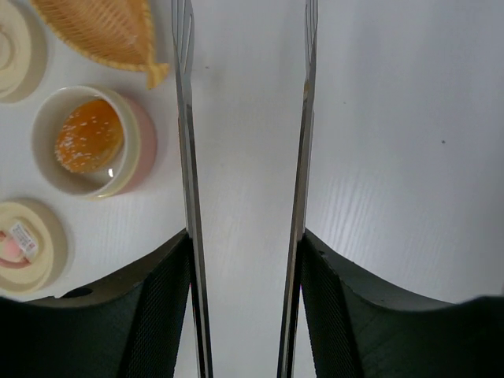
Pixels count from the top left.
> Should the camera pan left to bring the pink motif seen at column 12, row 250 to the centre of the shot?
yes
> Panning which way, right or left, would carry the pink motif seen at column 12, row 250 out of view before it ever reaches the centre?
right
